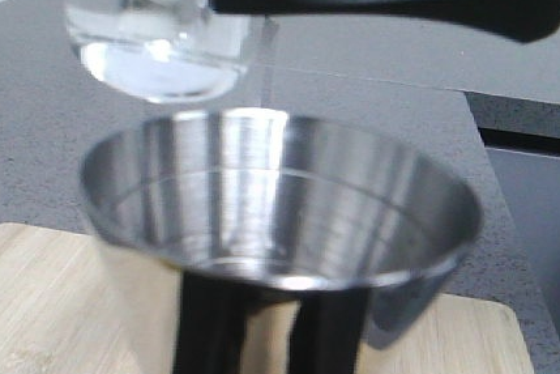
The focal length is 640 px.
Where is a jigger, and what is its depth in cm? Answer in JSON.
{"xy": [277, 241], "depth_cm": 10.0}
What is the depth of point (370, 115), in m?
0.63
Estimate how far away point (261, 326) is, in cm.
6.2
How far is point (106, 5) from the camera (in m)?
0.14
